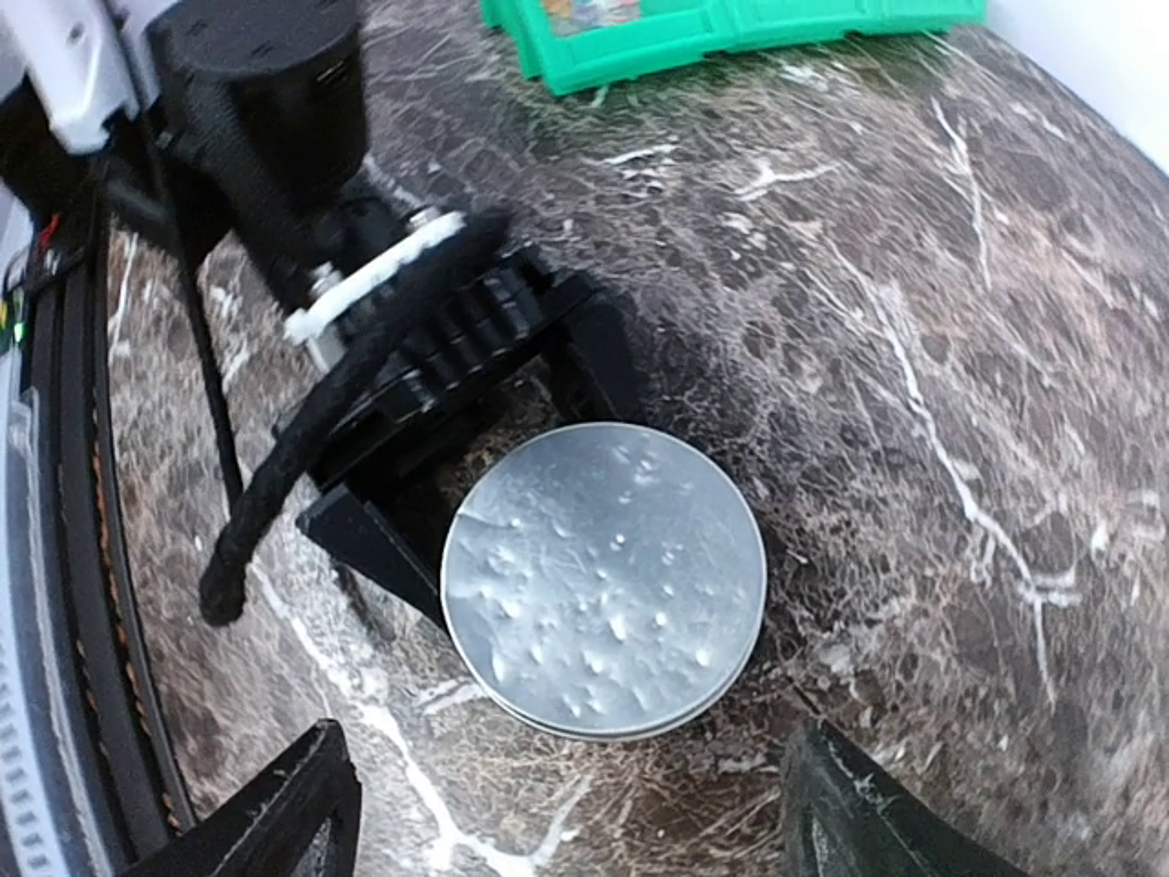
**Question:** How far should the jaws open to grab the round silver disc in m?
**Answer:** 0.08

